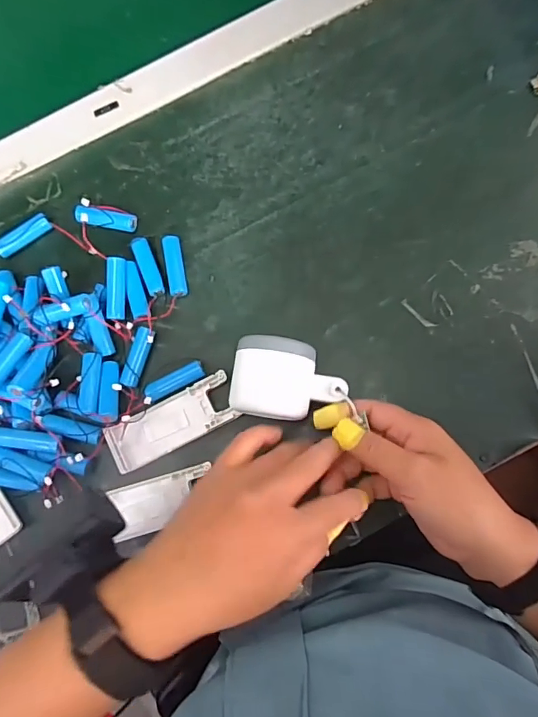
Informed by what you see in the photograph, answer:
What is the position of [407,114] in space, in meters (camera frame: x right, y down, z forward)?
(0.121, -0.211, 0.413)

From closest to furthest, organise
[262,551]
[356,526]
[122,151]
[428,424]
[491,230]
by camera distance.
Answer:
1. [262,551]
2. [428,424]
3. [356,526]
4. [491,230]
5. [122,151]

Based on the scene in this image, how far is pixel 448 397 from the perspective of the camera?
0.37 m

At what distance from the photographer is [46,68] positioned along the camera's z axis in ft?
2.46

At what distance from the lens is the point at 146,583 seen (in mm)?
241

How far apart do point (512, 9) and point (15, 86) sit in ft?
2.23

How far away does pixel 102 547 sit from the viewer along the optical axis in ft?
0.86

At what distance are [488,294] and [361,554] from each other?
311 millimetres

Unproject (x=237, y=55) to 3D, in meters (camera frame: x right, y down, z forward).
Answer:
(-0.027, -0.273, 0.440)

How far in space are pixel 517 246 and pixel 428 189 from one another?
0.288 feet

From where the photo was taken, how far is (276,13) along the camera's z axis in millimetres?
436

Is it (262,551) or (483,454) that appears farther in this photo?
(483,454)

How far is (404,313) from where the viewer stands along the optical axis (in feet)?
1.25

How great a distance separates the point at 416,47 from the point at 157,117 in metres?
0.24

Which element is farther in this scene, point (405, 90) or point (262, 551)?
point (405, 90)

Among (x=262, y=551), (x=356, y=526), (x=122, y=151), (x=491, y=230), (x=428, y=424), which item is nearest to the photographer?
(x=262, y=551)

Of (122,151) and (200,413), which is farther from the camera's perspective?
(122,151)

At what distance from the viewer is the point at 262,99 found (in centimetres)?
42.7

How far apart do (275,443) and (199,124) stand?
29.3 cm

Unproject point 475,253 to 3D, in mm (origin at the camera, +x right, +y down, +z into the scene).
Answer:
(172, -86, 387)

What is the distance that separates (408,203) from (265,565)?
31.1 centimetres

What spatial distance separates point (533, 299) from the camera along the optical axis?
1.208 ft

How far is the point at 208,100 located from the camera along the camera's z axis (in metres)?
0.43
